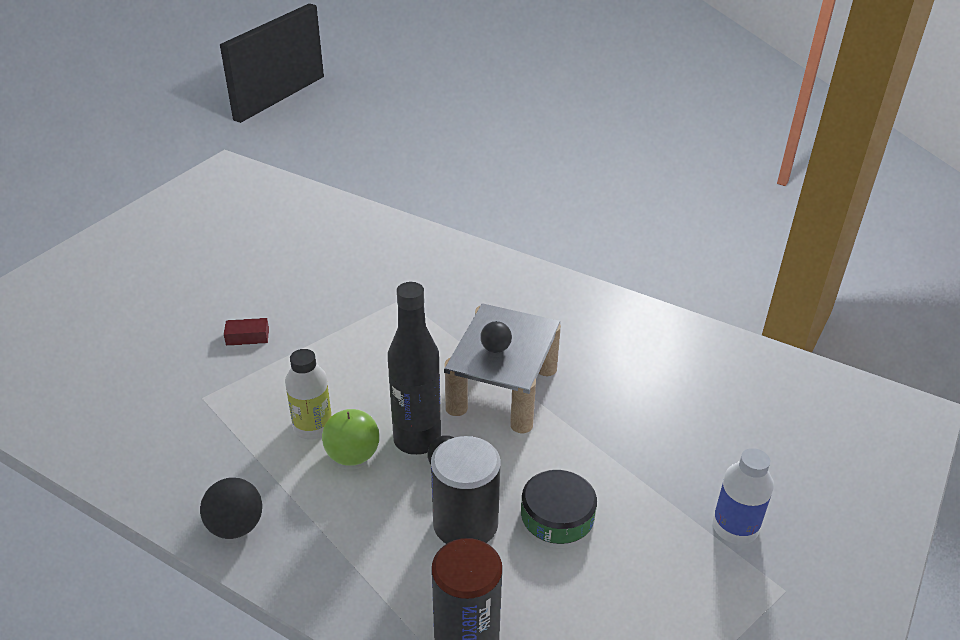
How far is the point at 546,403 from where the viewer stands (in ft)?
3.838

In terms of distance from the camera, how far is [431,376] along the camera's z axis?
1.028m

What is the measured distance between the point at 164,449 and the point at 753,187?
8.172ft

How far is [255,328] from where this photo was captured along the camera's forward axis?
1.251 meters

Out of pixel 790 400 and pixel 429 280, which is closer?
pixel 790 400

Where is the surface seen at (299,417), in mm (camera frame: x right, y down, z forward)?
(-221, 119, 1093)

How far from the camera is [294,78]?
11.870ft

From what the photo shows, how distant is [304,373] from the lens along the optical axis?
3.479 feet

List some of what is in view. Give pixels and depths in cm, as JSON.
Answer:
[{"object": "can", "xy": [465, 489], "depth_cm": 92.0}]

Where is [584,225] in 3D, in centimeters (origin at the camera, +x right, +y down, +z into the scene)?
(34.0, -30.8, 290.5)

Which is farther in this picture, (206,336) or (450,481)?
(206,336)

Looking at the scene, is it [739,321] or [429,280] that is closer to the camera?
[429,280]

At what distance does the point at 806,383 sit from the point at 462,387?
47.1cm

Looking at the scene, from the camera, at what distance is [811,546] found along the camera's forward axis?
0.997 m

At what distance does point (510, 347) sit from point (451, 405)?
0.106 m

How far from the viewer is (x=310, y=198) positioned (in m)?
1.562

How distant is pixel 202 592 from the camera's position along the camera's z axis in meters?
1.820

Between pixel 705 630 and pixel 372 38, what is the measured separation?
3.662 m
